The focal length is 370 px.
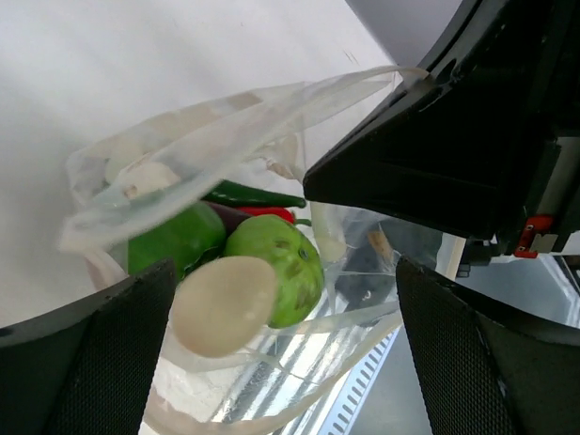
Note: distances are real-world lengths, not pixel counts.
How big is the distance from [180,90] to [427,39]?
40.5 cm

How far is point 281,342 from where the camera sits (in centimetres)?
40.2

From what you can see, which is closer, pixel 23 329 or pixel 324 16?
pixel 23 329

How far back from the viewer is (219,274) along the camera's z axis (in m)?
0.21

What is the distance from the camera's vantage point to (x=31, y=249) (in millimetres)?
294

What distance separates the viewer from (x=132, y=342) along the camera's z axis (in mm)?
108

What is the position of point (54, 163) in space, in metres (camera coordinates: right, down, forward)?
(-0.202, -0.046, 0.312)

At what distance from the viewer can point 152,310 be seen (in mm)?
124

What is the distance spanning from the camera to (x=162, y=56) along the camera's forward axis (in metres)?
0.38

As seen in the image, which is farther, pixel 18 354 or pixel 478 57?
pixel 478 57

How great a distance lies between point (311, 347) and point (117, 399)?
342 millimetres

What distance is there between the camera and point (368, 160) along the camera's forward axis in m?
0.15

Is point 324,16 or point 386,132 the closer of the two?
point 386,132

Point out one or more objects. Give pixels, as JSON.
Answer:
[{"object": "long green pepper", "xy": [256, 194]}, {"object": "red chili", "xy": [282, 213]}]

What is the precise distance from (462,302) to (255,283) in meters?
0.13

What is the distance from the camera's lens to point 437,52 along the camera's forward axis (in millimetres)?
139

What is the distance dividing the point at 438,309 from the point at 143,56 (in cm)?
37.3

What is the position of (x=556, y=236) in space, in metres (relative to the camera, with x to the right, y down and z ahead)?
(0.093, 0.007, 0.127)
